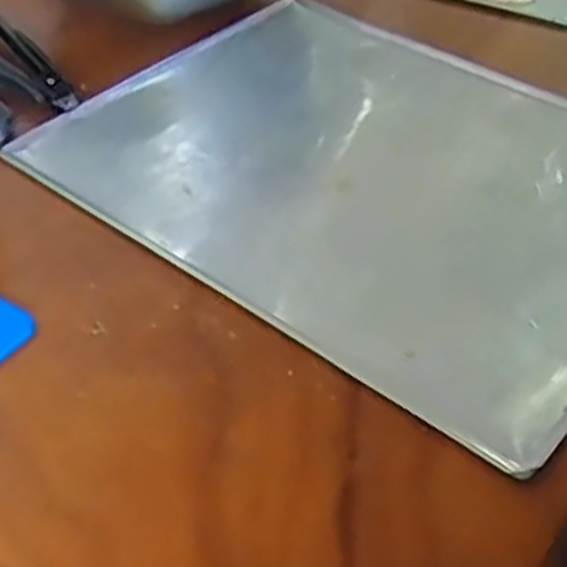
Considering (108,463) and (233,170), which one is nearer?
(108,463)

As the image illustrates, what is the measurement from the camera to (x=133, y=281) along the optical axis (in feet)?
1.820

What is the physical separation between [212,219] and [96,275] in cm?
9.1

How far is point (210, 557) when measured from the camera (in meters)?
0.413

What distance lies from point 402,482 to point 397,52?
0.448 metres

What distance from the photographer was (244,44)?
2.510 ft

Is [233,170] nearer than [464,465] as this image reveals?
No

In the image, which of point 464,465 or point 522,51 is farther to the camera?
point 522,51

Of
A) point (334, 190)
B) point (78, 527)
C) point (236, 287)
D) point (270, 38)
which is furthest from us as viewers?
point (270, 38)

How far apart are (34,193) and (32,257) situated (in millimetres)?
65

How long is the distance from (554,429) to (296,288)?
0.581ft

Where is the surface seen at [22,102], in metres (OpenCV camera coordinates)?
(-0.204, -0.142, 0.704)

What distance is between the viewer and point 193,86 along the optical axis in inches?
28.49

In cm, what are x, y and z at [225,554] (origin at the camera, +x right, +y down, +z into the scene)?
(-2.7, 12.7, 41.5)

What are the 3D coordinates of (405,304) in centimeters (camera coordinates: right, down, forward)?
(7.2, 1.3, 51.2)

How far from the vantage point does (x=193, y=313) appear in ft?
1.743

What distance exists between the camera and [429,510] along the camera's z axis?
0.426 meters

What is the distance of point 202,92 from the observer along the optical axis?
72.0cm

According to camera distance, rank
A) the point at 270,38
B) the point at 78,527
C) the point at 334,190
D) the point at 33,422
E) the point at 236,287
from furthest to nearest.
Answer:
the point at 270,38 → the point at 334,190 → the point at 236,287 → the point at 33,422 → the point at 78,527

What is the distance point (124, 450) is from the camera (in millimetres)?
461

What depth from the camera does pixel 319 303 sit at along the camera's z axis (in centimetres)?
52.7

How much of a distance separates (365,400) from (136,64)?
1.605 feet

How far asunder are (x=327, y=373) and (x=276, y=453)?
0.059 m
